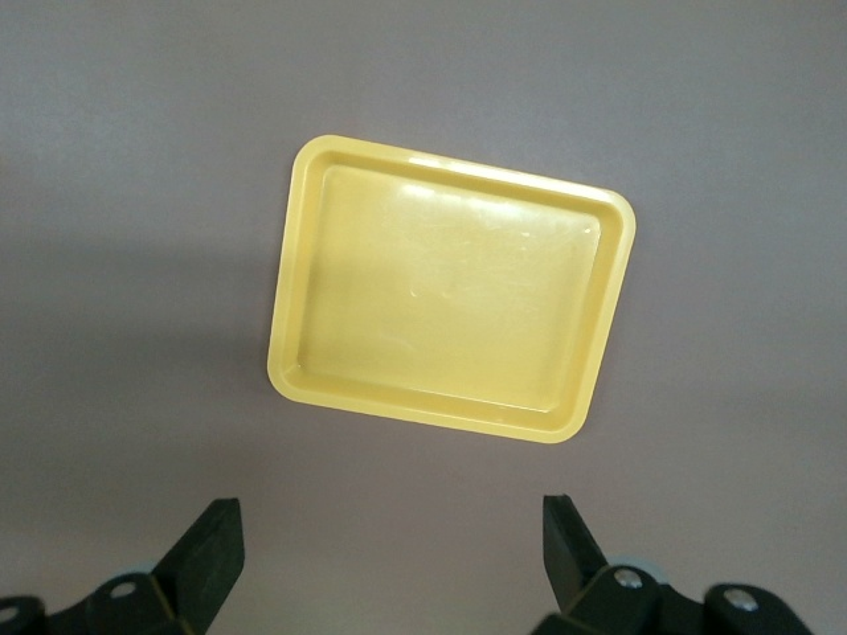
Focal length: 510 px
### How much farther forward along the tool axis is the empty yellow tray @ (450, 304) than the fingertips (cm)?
37.9 cm.

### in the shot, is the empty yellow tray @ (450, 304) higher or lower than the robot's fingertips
Higher.

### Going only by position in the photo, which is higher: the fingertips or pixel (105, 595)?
The fingertips.

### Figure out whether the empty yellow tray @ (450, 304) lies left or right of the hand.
Right.

